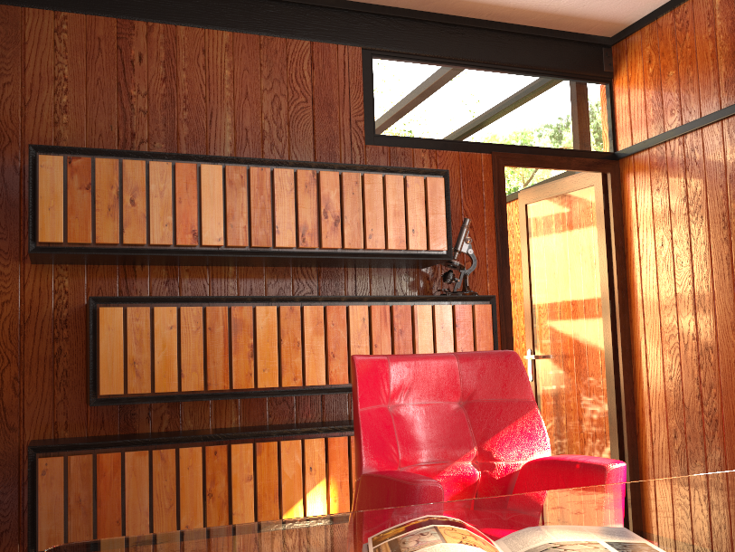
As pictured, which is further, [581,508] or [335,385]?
[335,385]

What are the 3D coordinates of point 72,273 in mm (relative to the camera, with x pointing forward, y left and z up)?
(3151, 1149, 8)

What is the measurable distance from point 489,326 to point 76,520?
177 cm

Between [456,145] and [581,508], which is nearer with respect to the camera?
[581,508]

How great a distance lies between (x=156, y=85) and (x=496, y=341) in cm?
178

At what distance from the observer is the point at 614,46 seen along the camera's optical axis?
419 cm

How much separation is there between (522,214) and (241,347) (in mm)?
2261

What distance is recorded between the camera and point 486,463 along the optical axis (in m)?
2.39

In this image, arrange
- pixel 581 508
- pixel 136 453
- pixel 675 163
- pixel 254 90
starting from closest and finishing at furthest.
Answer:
pixel 581 508 → pixel 136 453 → pixel 254 90 → pixel 675 163

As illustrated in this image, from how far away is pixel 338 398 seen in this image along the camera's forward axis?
347cm

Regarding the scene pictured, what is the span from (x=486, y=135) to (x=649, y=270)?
1036 millimetres

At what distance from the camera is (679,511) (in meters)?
1.45

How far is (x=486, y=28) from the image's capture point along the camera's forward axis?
12.9ft

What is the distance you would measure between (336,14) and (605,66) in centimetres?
147

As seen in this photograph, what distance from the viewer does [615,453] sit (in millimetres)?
4036

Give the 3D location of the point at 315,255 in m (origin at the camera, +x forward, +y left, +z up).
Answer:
(3.19, 0.21, 0.08)

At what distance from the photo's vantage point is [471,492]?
242 cm

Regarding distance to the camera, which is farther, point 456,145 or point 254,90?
point 456,145

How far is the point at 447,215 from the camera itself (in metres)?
3.42

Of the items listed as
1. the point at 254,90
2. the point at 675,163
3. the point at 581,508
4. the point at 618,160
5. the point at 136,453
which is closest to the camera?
the point at 581,508

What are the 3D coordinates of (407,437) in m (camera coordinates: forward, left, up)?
(2.39, -0.12, -0.48)

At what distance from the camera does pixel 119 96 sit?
3.29m

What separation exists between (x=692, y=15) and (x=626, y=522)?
2.98m
